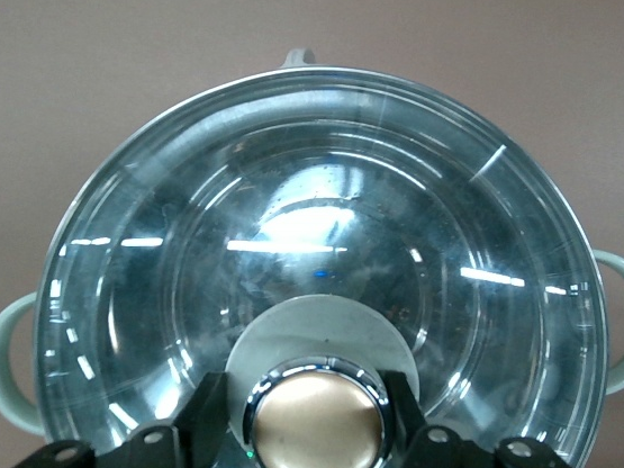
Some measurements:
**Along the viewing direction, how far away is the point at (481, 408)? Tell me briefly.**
The point at (481, 408) sits about 186 mm away.

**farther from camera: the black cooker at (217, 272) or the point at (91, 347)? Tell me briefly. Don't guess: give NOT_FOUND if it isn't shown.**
NOT_FOUND

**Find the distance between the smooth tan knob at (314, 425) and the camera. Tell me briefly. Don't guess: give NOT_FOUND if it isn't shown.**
It's roughly 133 mm from the lens.

